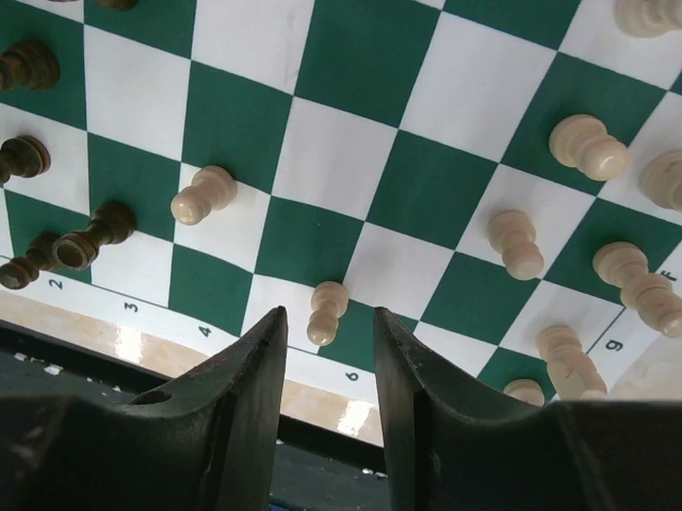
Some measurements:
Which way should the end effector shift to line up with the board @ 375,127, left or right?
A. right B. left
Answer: A
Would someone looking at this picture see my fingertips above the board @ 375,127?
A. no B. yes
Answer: A
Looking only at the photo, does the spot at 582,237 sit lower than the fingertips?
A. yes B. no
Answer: B
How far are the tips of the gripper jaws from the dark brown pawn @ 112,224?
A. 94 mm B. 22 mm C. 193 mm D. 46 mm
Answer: A
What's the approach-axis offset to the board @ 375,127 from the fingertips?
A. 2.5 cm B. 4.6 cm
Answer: B
